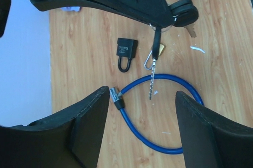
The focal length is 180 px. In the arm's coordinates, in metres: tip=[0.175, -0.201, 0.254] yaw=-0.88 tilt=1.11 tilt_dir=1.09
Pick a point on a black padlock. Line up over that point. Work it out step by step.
Black padlock: pixel (126, 51)
Where the gripper would land: (221, 91)
Error right in the image ~ -0.216 m
Error up in the image ~ 0.094 m
Image right, in the arm's axes = (cos(yaw), sin(yaw)) = (cos(-0.88), sin(-0.88)) = (0.637, -0.771)
Image up, in the arm's axes = (-sin(yaw), cos(yaw)) = (0.771, 0.637)
Move = error right * image right + error up * image up = -0.216 * (0.637, -0.771) + 0.094 * (0.771, 0.637) = (-0.065, 0.226) m
Target = tip + move = (0.175, -0.201) + (-0.065, 0.226) = (0.110, 0.025) m
Distance to move = sqrt((-0.065)**2 + 0.226**2) = 0.235 m
Lined up before moving (within 0.02 m)? 0.235 >= 0.02, so no
